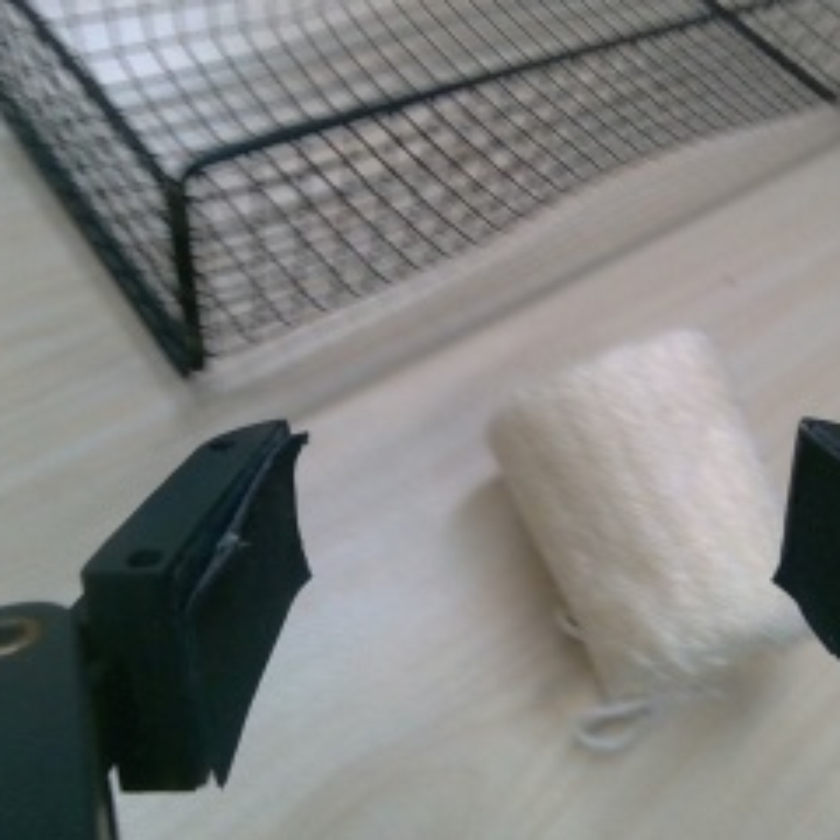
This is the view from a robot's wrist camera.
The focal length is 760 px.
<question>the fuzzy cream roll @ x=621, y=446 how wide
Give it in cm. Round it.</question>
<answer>Approximately 5 cm.</answer>
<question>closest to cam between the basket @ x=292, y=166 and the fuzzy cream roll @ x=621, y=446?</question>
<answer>The fuzzy cream roll.</answer>
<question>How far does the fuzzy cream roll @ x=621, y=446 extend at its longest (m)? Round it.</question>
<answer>Approximately 0.08 m.</answer>
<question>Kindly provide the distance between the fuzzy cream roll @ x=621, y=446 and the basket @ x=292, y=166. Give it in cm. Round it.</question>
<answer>Approximately 18 cm.</answer>
